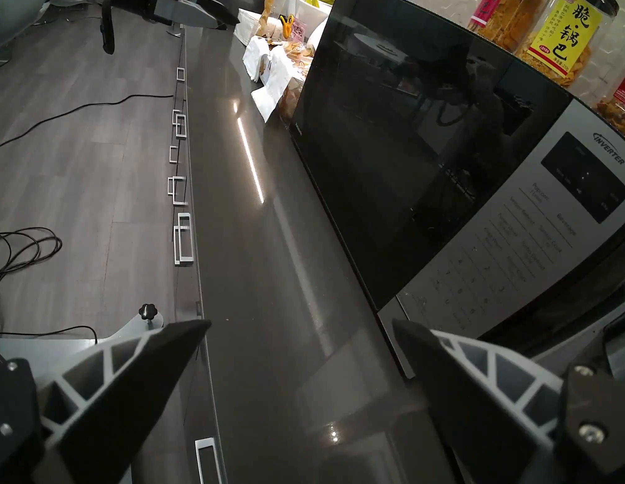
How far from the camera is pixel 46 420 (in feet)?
0.16

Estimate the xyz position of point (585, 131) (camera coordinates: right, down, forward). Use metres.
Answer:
(0.185, -0.075, 0.176)

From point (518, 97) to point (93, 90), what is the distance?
8.859ft

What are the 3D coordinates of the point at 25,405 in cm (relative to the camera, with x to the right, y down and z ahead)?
(-5.7, 3.3, 4.6)

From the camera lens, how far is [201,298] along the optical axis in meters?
0.32

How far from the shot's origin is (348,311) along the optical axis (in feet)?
1.24

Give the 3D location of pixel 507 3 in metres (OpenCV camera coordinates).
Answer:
(0.305, -0.368, 0.389)

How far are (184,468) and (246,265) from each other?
843 mm

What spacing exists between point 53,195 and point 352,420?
1.68 metres

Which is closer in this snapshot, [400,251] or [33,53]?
[400,251]

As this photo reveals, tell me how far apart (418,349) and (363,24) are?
1.455ft

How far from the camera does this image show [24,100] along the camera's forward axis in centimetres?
165.4

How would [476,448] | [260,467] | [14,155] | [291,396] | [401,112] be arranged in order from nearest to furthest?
[476,448]
[260,467]
[291,396]
[401,112]
[14,155]

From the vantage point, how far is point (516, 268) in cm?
22.4

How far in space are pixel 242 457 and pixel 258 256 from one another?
0.23 metres

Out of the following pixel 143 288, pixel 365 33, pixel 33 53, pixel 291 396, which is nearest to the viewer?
pixel 291 396

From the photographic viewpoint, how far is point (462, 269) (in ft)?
0.88

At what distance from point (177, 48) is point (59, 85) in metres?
1.45

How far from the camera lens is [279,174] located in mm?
521

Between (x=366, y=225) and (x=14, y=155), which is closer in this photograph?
(x=366, y=225)

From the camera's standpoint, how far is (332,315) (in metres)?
0.36

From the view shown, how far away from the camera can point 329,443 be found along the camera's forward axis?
0.27 metres

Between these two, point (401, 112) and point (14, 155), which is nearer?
point (401, 112)
